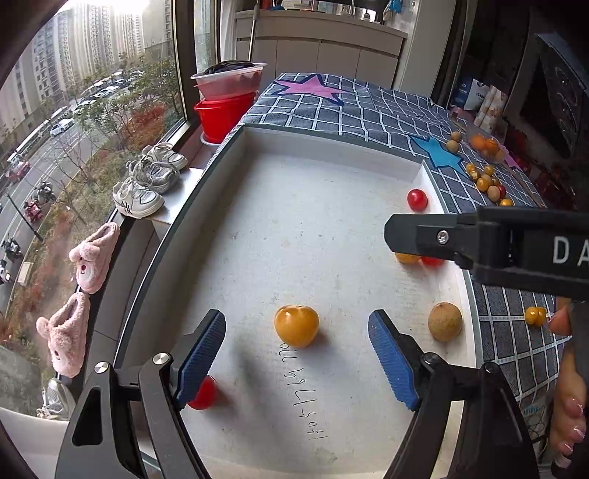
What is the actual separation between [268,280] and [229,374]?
6.6cm

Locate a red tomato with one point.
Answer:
[203,393]

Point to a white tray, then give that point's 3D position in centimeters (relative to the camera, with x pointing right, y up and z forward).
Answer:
[331,155], at (3.8, 10.7, 23.4)

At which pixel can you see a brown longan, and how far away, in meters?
[444, 321], 0.121 meters

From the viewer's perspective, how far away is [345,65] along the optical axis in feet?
3.85

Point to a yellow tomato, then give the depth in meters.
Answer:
(296,325), 0.114 meters

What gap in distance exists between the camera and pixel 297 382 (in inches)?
4.53

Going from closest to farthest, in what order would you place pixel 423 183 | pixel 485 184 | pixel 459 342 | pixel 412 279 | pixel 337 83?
pixel 459 342, pixel 412 279, pixel 423 183, pixel 485 184, pixel 337 83

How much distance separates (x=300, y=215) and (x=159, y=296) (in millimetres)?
125

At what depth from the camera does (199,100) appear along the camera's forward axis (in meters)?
1.02

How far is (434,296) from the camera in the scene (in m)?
0.16

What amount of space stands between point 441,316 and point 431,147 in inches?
12.72

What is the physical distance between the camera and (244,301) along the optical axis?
0.14 meters

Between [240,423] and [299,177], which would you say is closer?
[240,423]

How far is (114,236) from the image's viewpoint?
56.2 cm

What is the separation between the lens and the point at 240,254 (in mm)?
161

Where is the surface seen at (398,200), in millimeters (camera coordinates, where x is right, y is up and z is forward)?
(105, 54, 216)

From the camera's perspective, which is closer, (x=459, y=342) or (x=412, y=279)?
(x=459, y=342)

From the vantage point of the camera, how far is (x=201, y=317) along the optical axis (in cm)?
13.2

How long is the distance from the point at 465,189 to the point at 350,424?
0.33m

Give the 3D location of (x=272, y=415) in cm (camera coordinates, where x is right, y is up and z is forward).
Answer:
(-1.3, -9.1, 10.3)
